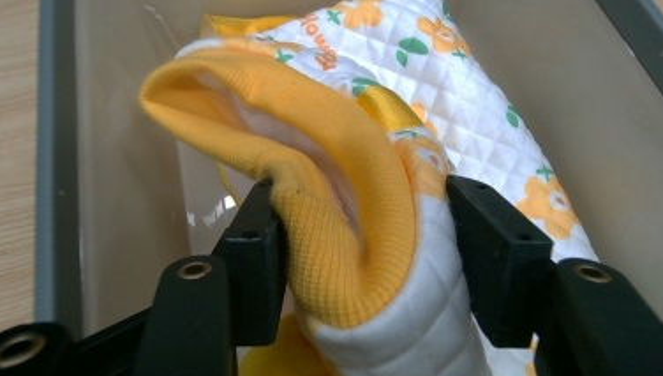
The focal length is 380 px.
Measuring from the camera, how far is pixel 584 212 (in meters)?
0.17

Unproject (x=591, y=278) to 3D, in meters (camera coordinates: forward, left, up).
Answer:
(0.065, -0.045, -0.015)

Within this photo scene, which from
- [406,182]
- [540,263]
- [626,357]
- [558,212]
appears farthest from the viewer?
[558,212]

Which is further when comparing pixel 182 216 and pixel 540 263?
pixel 182 216

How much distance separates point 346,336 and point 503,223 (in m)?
0.04

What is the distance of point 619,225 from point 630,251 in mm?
11

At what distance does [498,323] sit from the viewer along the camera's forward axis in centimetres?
7.5

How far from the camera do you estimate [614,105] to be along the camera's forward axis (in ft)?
0.47

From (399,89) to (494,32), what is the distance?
6.8 centimetres

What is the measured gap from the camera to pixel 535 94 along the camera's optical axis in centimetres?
18.0

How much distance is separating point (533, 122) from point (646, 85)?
0.190 ft

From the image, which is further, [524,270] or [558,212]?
[558,212]

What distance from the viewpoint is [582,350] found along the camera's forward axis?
2.17 inches

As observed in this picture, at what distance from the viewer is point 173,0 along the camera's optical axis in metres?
0.19

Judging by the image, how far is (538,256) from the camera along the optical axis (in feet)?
0.23

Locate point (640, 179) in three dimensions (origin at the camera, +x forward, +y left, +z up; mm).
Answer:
(138, -113, 3)

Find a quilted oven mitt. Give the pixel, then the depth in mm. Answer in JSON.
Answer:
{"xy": [452, 85], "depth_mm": 167}

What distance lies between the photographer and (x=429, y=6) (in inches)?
7.23
